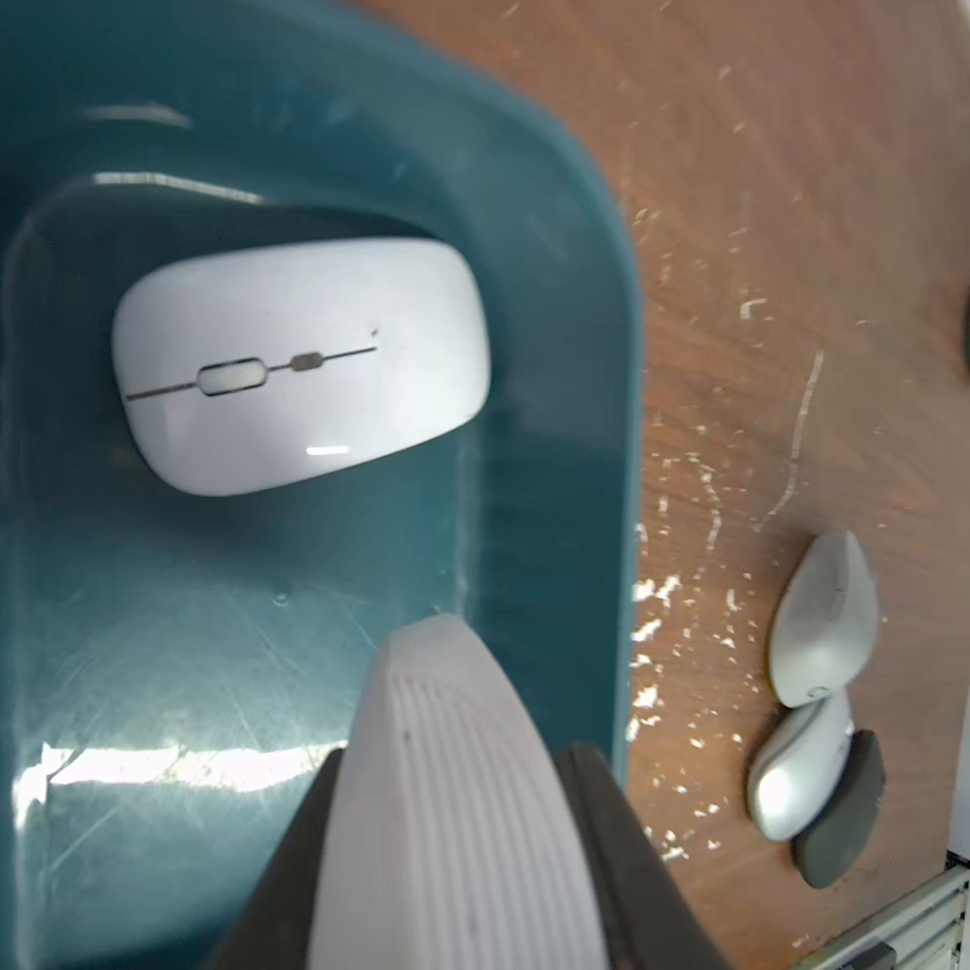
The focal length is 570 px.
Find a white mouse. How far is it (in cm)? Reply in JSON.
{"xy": [298, 360], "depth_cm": 14.1}
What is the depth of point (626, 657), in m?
0.160
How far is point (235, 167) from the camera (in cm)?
14.4
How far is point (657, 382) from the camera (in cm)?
26.6
